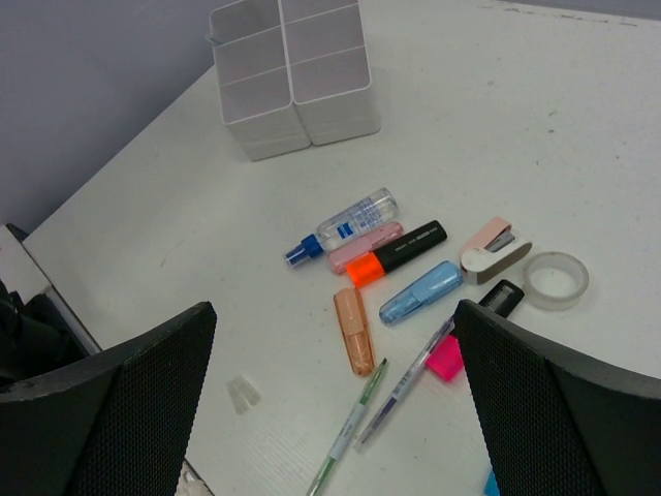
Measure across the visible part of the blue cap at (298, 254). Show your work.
Real size ≈ 3.9 cm
Endpoints: (287, 262), (318, 242)
Size in the image = √((318 − 287)² + (262 − 242)²) = 37 px
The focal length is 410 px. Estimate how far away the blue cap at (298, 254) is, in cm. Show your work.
Depth = focal length × real size / size in the image = 410 × 3.9 / 37 = 43.2 cm
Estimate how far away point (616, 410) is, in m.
0.063
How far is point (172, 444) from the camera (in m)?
0.111
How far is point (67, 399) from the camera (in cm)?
6.9
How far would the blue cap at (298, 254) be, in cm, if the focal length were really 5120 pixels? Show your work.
Depth = focal length × real size / size in the image = 5120 × 3.9 / 37 = 539.7 cm
